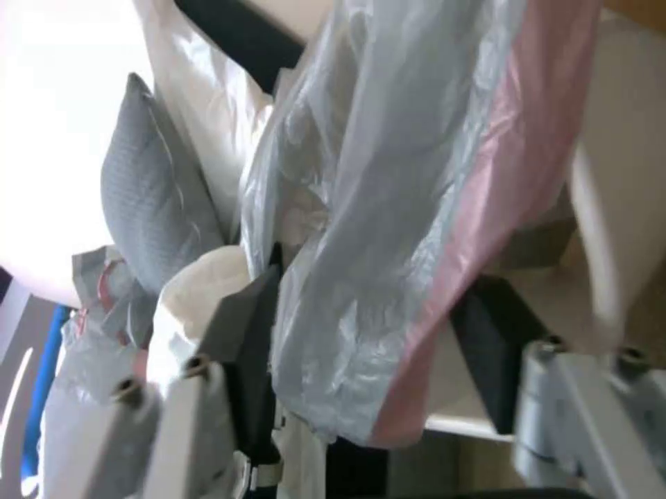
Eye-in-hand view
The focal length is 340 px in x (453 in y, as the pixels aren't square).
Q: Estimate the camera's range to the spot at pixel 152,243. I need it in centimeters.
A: 66.0
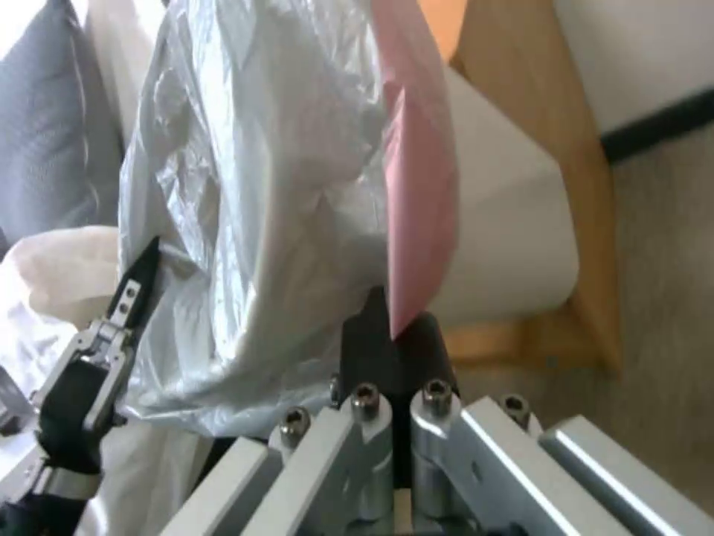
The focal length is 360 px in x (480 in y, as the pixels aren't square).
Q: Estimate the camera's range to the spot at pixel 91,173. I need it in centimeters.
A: 59.5
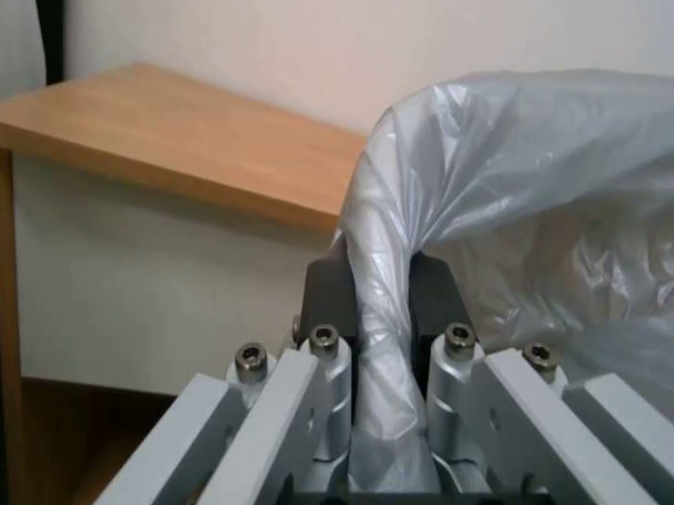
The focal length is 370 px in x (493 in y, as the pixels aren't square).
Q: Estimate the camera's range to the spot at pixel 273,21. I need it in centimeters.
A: 53.6
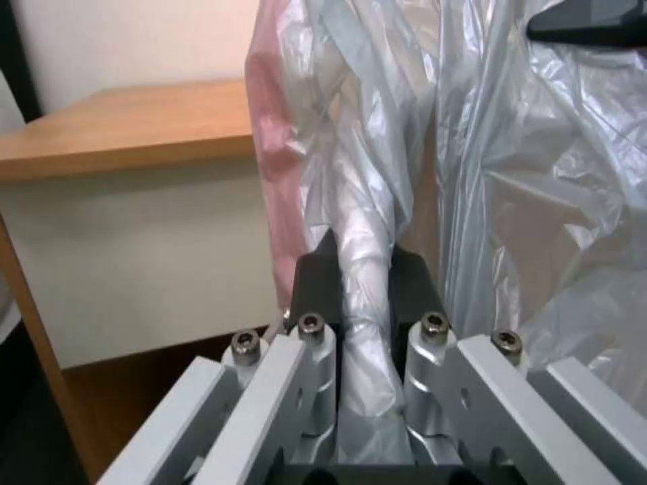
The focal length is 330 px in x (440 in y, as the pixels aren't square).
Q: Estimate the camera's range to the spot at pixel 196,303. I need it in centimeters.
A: 32.5
